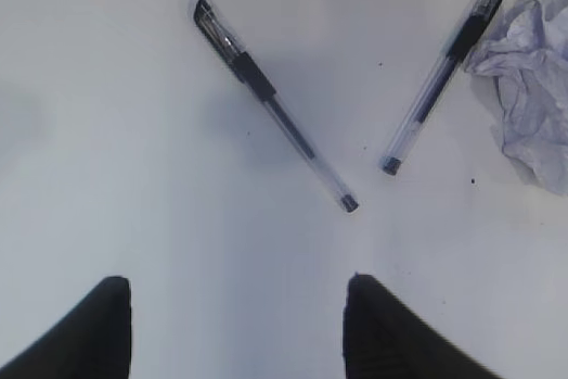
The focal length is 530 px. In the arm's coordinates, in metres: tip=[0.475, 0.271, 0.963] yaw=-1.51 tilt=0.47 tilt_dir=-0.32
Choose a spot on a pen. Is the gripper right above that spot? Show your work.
Pen: pixel (222, 39)
Going straight down, the gripper lands at: (173, 248)
Error right in the picture ~ 0.026 m
Error up in the picture ~ 0.121 m
Picture right, in the arm's axes = (cos(yaw), sin(yaw)) = (cos(-1.51), sin(-1.51)) = (0.061, -0.998)
Picture up, in the arm's axes = (-sin(yaw), cos(yaw)) = (0.998, 0.061)
Move = error right * picture right + error up * picture up = 0.026 * (0.061, -0.998) + 0.121 * (0.998, 0.061) = (0.122, -0.019) m
New position = tip + move = (0.475, 0.271) + (0.122, -0.019) = (0.597, 0.252) m
Distance to move = sqrt(0.122**2 + (-0.019)**2) = 0.123 m
Lined up (within 0.02 m)? 0.123 >= 0.02, so no
